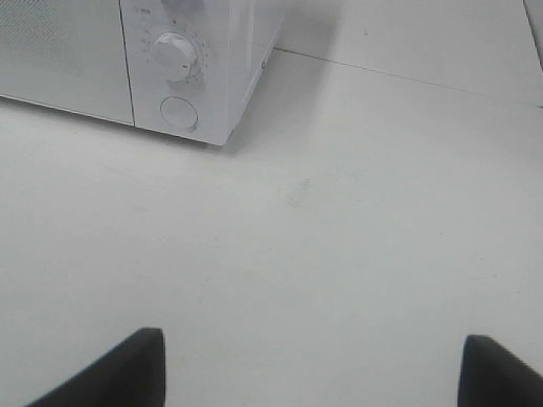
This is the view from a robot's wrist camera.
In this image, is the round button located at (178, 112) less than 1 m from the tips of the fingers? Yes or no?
Yes
